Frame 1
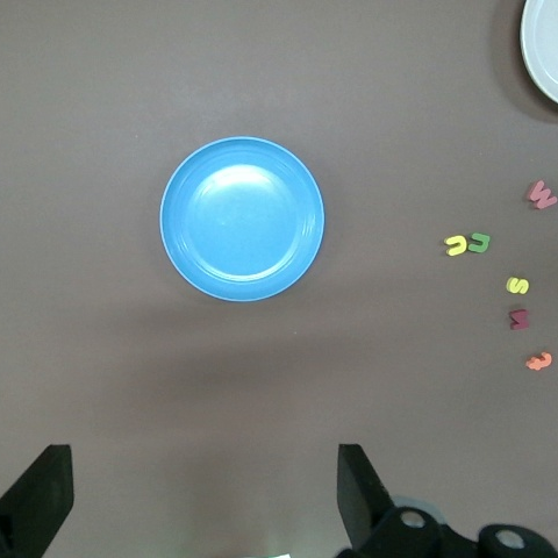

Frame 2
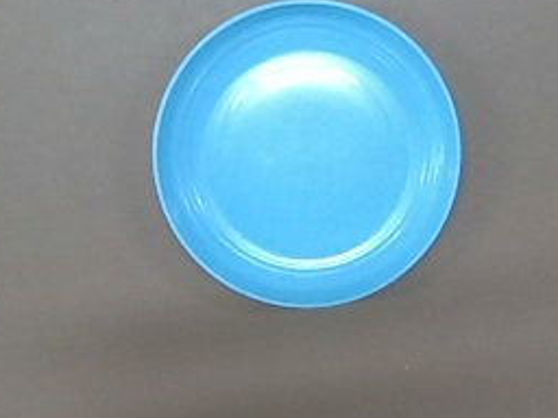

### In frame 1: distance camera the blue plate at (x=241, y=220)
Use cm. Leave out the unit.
56.1

